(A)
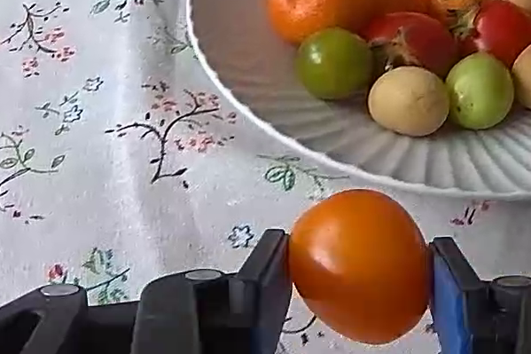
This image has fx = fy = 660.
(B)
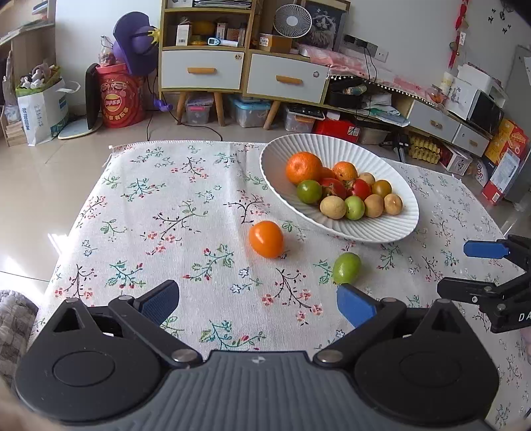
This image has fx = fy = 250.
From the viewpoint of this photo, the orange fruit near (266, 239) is 22.1 centimeters away.
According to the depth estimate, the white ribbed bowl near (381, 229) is 24.2 centimeters from the camera.
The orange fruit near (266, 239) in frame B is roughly 3.3 centimeters across.
